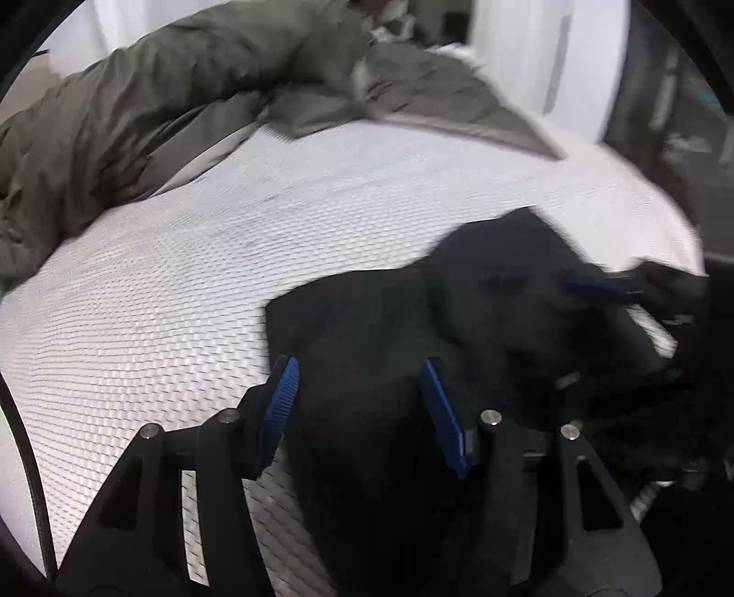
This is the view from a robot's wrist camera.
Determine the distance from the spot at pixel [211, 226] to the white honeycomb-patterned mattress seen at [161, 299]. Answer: 10.1 centimeters.
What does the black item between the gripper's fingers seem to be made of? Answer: Soft fabric
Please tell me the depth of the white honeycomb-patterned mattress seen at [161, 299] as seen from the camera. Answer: 19.1 centimeters.
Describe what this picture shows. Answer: A gripper with blue pads is over a black cloth item lying on a white textured bed, with a bunched olive-grey duvet behind it.
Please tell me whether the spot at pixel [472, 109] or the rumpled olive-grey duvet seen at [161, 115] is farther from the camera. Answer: The spot at pixel [472, 109].
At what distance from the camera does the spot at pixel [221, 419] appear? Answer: 7.2 centimeters.
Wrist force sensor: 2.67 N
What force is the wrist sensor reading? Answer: The wrist force sensor reads 2.67 N.
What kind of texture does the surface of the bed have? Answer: It has a fine, repeating honeycomb-like texture.
